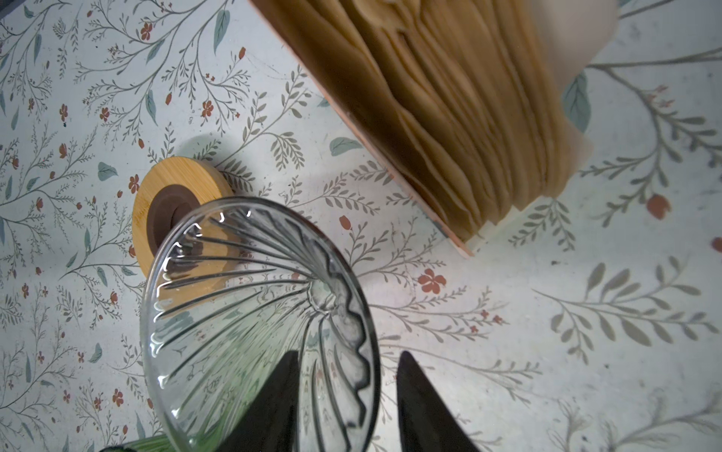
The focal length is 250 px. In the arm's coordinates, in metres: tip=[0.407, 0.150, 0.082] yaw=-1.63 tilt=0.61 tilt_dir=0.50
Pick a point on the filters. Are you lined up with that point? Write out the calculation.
Filters: pixel (449, 117)
Going straight down, the gripper lands at: (384, 309)
Offset right in the image ≈ 0.036 m
Offset up in the image ≈ 0.078 m
Image right, in the arm's axes = (cos(yaw), sin(yaw)) = (cos(-1.63), sin(-1.63)) = (-0.059, -0.998)
Image up, in the arm's axes = (-sin(yaw), cos(yaw)) = (0.998, -0.059)
Move = offset right * image right + offset up * image up = 0.036 * (-0.059, -0.998) + 0.078 * (0.998, -0.059) = (0.076, -0.041) m
Target = tip + move = (0.407, 0.150) + (0.076, -0.041) = (0.483, 0.109) m
Distance to move = sqrt(0.076^2 + (-0.041)^2) = 0.086 m
Lined up (within 0.02 m)? 0.086 >= 0.02, so no
